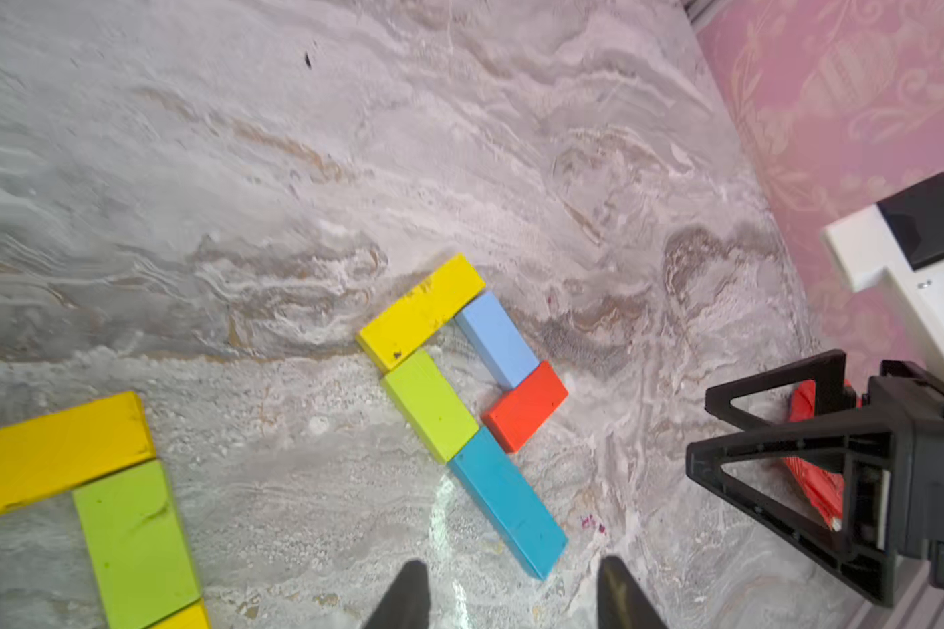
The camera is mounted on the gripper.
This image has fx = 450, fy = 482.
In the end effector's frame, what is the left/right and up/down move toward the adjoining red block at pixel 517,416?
right 2 millimetres and down 96 millimetres

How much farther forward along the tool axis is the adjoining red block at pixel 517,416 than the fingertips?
approximately 177 millimetres

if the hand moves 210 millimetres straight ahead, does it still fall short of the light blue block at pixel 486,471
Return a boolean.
false

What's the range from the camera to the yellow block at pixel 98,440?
approximately 193 millimetres

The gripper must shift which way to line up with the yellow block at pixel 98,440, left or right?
left

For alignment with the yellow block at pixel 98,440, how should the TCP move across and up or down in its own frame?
left 178 millimetres and down 41 millimetres

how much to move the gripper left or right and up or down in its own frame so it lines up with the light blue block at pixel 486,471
left 17 millimetres and down 111 millimetres

